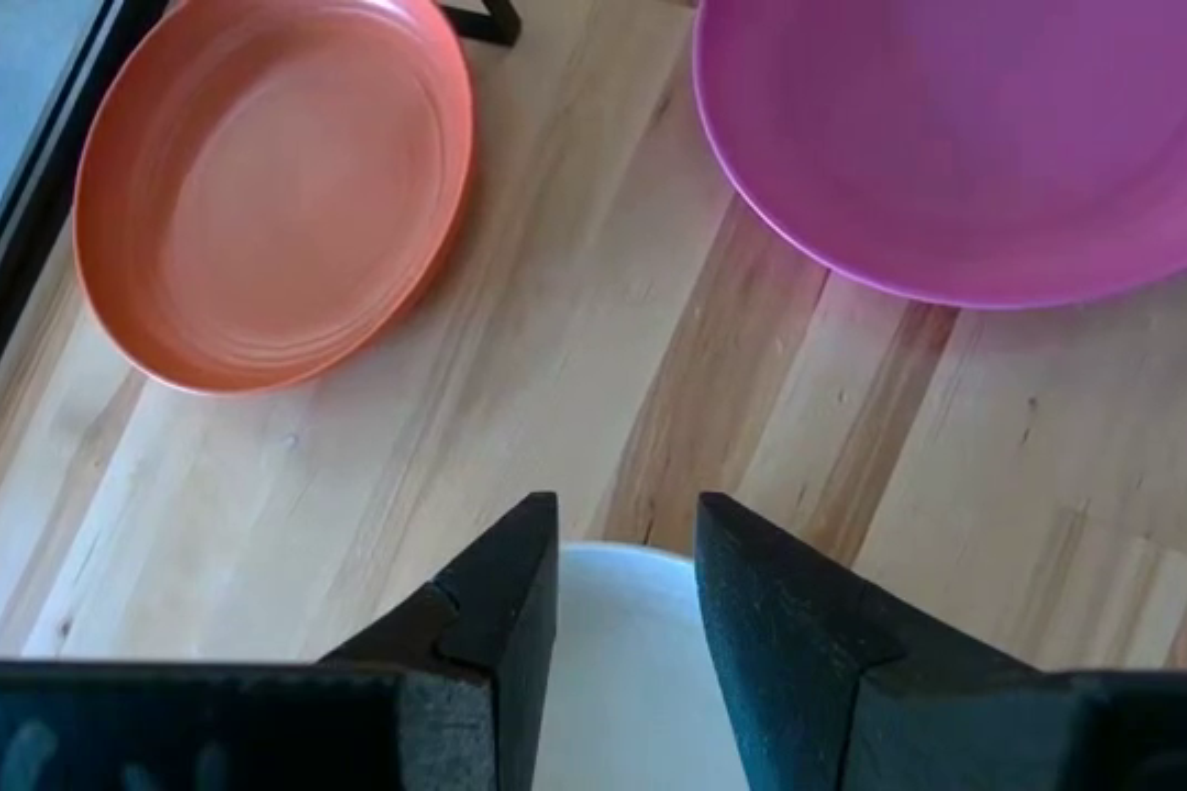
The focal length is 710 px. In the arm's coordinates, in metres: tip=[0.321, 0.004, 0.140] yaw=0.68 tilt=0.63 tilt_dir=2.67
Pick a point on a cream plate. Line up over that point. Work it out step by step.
Cream plate: pixel (620, 658)
Where the gripper would land: (720, 545)
Offset right in the picture ≈ -0.036 m
Offset up in the picture ≈ -0.038 m
Picture right, in the arm's axes = (cos(yaw), sin(yaw)) = (cos(0.68), sin(0.68)) = (0.778, 0.629)
Picture up, in the arm's axes = (-sin(yaw), cos(yaw)) = (-0.629, 0.778)
Move = offset right * picture right + offset up * picture up = -0.036 * (0.778, 0.629) + (-0.038) * (-0.629, 0.778) = (-0.004, -0.052) m
Goal = tip + move = (0.321, 0.004) + (-0.004, -0.052) = (0.317, -0.048) m
Distance to move = sqrt((-0.004)^2 + (-0.052)^2) = 0.052 m
Lined up already (within 0.02 m)? 0.052 >= 0.02, so no
